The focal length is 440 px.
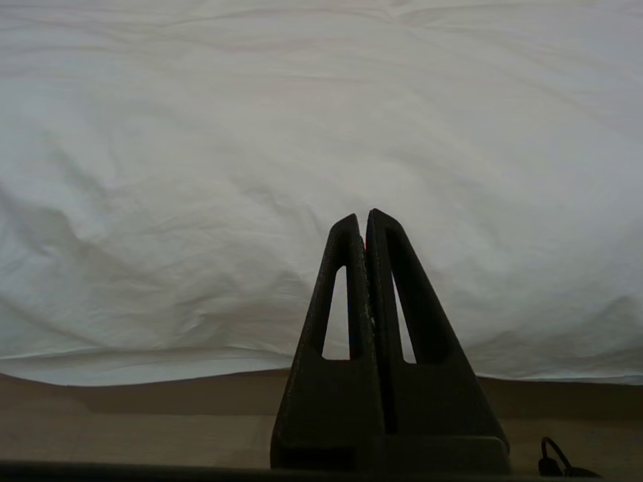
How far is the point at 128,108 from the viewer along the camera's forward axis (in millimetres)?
390

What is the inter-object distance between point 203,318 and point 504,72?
38.2 centimetres

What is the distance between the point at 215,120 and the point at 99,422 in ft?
2.20

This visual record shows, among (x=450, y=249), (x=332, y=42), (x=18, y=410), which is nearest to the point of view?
(x=450, y=249)

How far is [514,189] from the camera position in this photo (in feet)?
1.17

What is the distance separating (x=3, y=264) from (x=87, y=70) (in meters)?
0.19

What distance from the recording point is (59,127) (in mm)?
384

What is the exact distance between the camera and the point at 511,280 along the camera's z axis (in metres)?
0.35

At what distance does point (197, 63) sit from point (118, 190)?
154mm

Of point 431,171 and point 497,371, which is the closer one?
point 431,171

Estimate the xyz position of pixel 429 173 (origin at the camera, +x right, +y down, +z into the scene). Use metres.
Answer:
(0.091, -0.056, 0.366)

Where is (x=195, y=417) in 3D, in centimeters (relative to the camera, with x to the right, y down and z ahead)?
(-22.8, 32.0, 78.9)

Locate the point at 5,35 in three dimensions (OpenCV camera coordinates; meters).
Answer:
(-0.348, -0.226, 0.485)

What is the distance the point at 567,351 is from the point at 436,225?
0.18 metres

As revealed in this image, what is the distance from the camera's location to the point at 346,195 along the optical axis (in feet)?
1.16

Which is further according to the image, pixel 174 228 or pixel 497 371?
pixel 497 371

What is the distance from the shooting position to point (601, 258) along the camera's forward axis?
349 mm

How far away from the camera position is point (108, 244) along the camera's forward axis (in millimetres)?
369

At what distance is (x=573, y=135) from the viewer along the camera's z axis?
385 millimetres

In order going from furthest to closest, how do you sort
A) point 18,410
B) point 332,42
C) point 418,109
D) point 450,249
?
1. point 18,410
2. point 332,42
3. point 418,109
4. point 450,249

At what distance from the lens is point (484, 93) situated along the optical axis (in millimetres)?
419

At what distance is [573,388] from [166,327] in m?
0.77

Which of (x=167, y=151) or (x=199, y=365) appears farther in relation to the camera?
(x=199, y=365)
